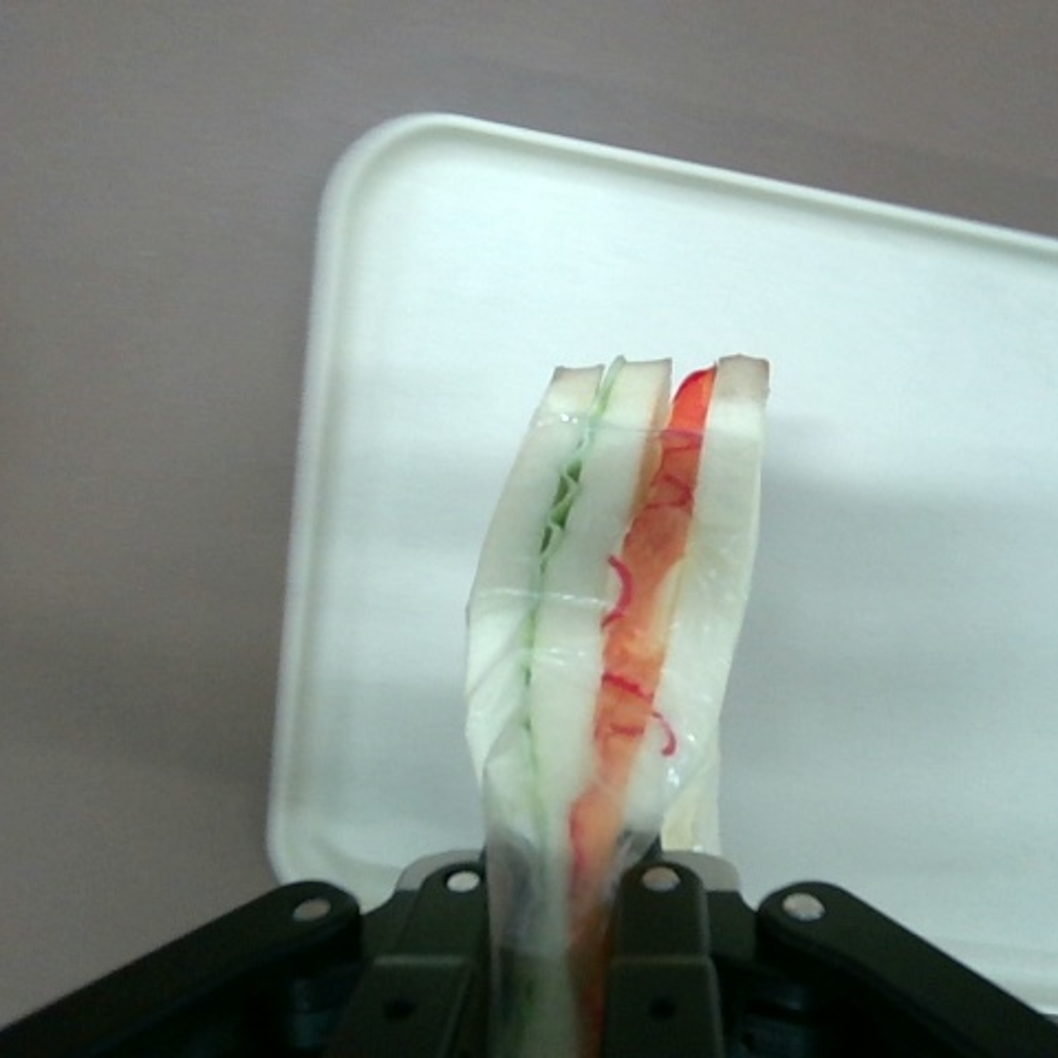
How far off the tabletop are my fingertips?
approx. 0.127 metres
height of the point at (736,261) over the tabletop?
approx. 0.000 metres
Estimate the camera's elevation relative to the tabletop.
approx. 0.274 metres
